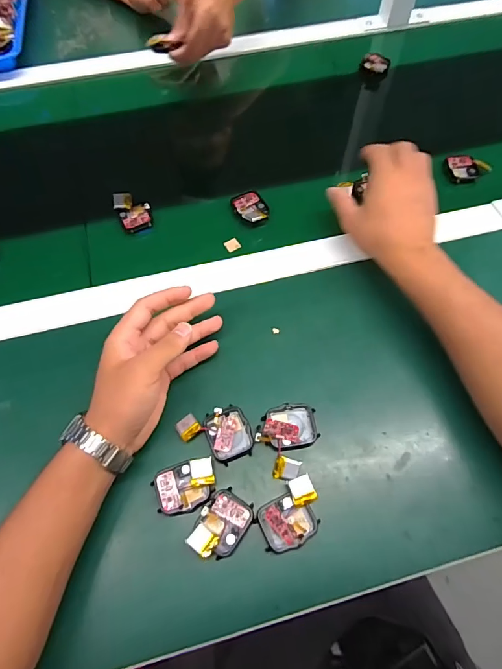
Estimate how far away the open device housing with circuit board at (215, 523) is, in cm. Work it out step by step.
Opposite edges: (239, 498), (200, 557)
Physical size ≈ 5.7 cm
Apparent size = √((239 − 200)² + (557 − 498)²) = 71 px
Focal length ≈ 400 px
Depth = focal length × physical size / apparent size = 400 × 5.7 / 71 = 32.1 cm
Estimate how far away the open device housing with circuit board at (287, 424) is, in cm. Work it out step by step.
Opposite edges: (255, 434), (319, 434)
Physical size ≈ 5.8 cm
Apparent size = 319 − 255 = 64 px
Depth = focal length × physical size / apparent size = 400 × 5.8 / 64 = 36.2 cm
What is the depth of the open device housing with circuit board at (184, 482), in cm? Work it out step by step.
Opposite edges: (155, 490), (215, 479)
Physical size ≈ 5.2 cm
Apparent size = √((215 − 155)² + (490 − 479)²) = 61 px
Depth = focal length × physical size / apparent size = 400 × 5.2 / 61 = 34.1 cm
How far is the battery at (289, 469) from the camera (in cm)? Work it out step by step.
Opposite edges: (273, 466), (299, 473)
Physical size ≈ 2.3 cm
Apparent size = √((299 − 273)² + (473 − 466)²) = 27 px
Depth = focal length × physical size / apparent size = 400 × 2.3 / 27 = 34.1 cm
